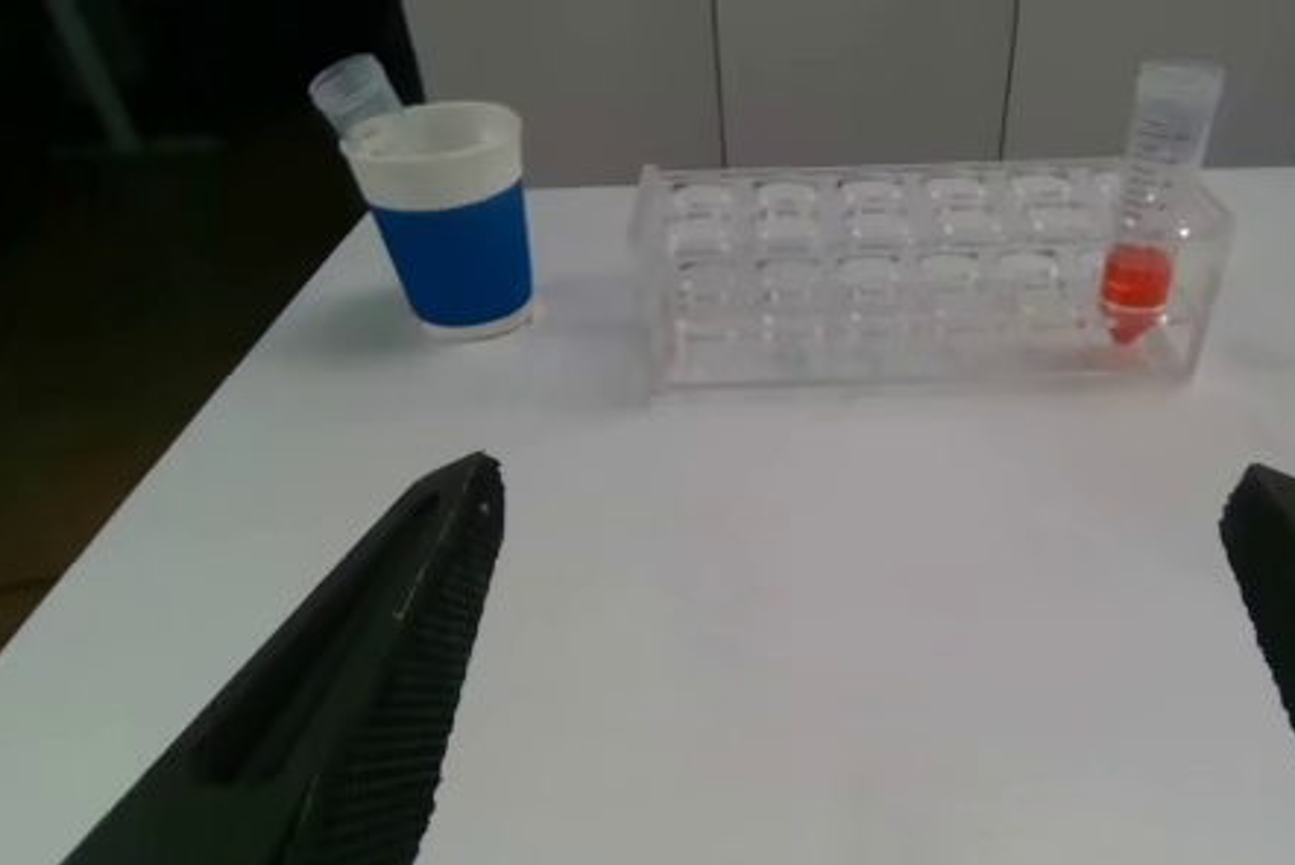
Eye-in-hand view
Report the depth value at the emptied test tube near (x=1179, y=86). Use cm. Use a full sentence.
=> From where the picture was taken, the emptied test tube near (x=1179, y=86) is about 34.5 cm away.
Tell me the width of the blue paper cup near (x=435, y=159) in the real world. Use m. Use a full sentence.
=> The blue paper cup near (x=435, y=159) is approximately 0.064 m in width.
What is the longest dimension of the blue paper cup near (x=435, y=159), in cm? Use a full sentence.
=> In real life, the blue paper cup near (x=435, y=159) is about 10.7 cm long.
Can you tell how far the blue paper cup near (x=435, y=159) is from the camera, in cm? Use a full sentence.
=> The blue paper cup near (x=435, y=159) appears at a camera distance of 39.5 cm.
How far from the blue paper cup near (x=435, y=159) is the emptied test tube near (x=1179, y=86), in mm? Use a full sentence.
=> The vector from the emptied test tube near (x=1179, y=86) to the blue paper cup near (x=435, y=159) has a length of 295 mm.
